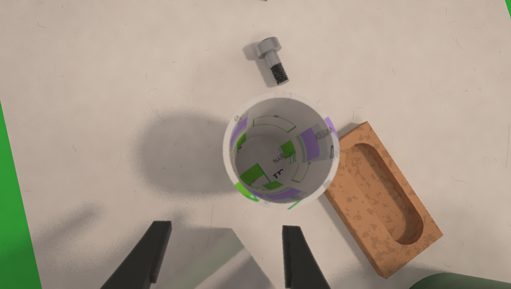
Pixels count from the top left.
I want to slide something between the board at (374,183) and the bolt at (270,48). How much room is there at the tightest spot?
About 45 mm
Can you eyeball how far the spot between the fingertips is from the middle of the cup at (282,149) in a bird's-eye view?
About 38 mm
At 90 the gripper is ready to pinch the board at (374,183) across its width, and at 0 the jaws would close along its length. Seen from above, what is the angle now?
About 54°
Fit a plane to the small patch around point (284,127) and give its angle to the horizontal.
About 81°
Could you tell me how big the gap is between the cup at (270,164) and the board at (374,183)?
About 10 mm
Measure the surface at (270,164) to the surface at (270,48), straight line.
About 66 mm
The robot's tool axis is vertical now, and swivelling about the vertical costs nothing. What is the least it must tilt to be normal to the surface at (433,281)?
About 84°
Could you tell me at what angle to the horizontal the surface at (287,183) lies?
About 81°
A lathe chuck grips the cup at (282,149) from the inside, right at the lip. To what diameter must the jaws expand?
About 44 mm
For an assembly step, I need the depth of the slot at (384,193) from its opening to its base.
About 10 mm
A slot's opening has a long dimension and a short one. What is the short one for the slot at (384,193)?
About 22 mm
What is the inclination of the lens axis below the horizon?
About 81°
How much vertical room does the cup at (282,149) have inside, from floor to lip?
About 64 mm
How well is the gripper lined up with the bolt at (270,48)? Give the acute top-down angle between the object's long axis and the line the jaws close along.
About 63°
